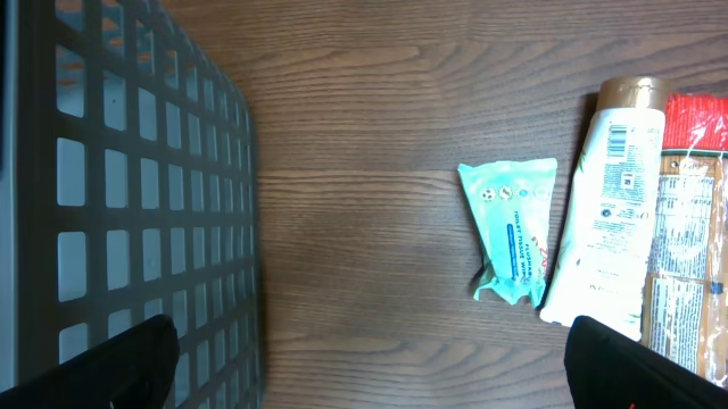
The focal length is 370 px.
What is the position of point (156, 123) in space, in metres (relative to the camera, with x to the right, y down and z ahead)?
(-0.111, -0.044, 0.195)

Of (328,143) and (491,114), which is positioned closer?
(491,114)

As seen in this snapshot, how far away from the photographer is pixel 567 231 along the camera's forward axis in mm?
321

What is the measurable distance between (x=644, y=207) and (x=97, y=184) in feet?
1.174

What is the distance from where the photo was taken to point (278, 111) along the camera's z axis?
38.0 centimetres

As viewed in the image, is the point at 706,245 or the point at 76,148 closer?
the point at 76,148

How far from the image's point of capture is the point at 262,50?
1.263 feet

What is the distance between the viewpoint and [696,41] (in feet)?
1.053

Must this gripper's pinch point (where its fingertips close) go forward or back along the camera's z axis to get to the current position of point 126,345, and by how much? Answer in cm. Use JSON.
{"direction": "back", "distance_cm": 2.2}

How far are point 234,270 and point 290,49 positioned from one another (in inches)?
9.13

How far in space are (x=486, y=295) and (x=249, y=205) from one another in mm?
235

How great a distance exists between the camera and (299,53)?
378 mm

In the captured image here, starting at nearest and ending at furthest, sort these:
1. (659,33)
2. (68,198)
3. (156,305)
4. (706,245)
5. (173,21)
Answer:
(68,198) → (156,305) → (173,21) → (706,245) → (659,33)

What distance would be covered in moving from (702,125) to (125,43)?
0.395m

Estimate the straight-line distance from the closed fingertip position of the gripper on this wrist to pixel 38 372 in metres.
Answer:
0.112

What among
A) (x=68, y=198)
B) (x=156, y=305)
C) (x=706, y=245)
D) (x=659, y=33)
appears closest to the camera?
(x=68, y=198)

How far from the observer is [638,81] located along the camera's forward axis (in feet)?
0.940

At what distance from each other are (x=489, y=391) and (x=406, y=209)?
0.606ft

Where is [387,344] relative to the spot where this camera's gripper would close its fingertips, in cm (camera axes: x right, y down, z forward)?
(2.2, 10.0, 26.0)

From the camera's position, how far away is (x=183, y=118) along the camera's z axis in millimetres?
224

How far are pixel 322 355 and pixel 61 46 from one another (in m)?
0.316

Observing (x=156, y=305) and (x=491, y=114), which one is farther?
(x=491, y=114)

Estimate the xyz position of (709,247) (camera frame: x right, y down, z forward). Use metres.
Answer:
(0.266, 0.032, 0.283)

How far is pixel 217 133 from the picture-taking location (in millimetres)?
273

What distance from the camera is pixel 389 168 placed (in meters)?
0.360

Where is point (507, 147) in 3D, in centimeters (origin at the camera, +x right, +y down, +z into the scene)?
(13.3, -5.5, 34.3)

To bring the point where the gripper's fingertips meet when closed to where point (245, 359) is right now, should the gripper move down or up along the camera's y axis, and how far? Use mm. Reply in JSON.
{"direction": "down", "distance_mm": 95}
